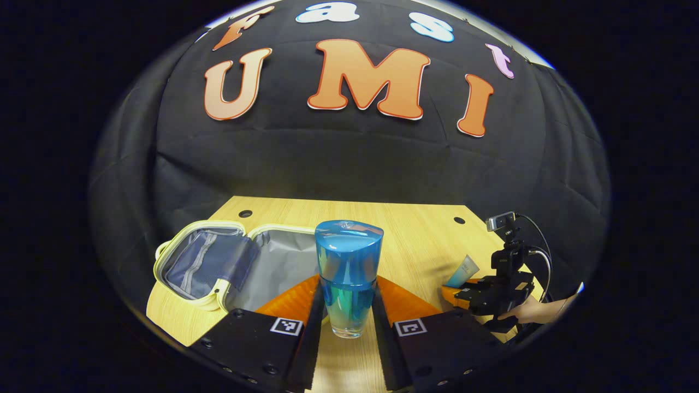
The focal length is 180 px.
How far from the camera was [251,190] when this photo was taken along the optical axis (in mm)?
655

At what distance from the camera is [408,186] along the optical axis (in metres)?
0.692

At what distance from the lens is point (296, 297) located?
0.098m

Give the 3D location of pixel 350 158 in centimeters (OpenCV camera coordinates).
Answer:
(0.8, -16.8, 59.6)

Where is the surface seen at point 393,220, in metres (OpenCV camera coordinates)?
(0.167, 0.087, 0.630)

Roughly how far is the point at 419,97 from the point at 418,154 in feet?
0.801

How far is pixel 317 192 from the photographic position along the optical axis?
687 millimetres

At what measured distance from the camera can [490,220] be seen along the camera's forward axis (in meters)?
0.204

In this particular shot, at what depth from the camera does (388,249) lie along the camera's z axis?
49.2 centimetres

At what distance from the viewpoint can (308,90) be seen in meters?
0.425

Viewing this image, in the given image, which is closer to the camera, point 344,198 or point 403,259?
point 403,259

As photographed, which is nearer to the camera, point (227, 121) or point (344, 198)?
point (227, 121)

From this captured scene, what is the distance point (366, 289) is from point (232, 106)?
0.667m

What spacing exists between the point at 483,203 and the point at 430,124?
648mm

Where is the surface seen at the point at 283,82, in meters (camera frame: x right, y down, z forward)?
(-0.201, -0.410, 0.394)

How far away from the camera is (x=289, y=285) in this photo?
1.090ft

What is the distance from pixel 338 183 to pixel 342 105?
1.077 feet

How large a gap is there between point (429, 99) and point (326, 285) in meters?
0.634

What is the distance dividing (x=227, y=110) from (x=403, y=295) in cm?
70.1

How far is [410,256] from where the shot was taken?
0.466 m
